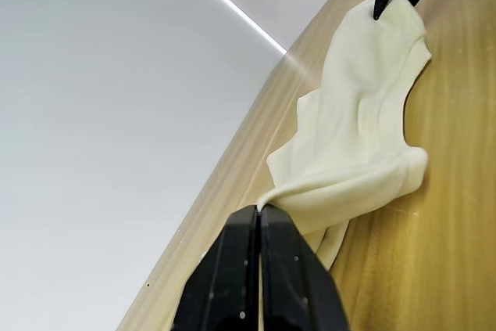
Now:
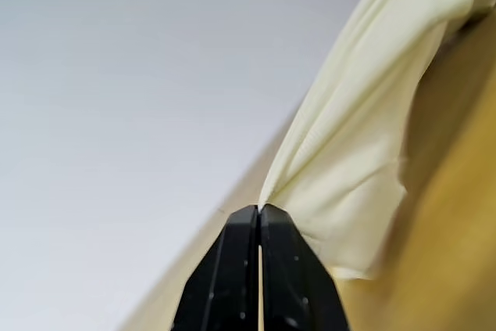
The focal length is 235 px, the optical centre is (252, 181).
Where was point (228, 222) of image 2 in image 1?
on the gripper
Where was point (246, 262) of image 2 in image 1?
on the gripper
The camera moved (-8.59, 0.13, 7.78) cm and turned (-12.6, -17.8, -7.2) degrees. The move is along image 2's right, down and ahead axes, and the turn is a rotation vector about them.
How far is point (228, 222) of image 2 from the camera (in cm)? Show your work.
In image 1: it moves with the camera, so can't triangulate
Estimated depth ≈ 7.9 cm
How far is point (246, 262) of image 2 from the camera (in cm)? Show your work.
In image 1: it moves with the camera, so can't triangulate
Estimated depth ≈ 6.5 cm
